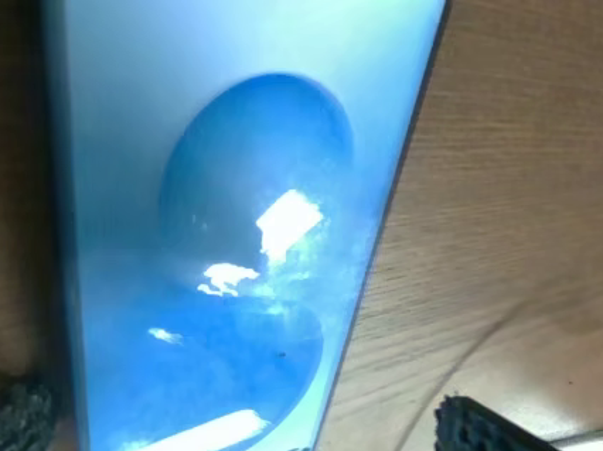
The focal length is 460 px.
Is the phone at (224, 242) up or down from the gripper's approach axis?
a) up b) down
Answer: a) up
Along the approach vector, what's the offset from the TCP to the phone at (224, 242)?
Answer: 12 millimeters
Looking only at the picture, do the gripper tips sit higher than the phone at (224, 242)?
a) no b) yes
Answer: a) no
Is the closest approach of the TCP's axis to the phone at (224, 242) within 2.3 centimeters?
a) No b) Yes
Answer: a) No
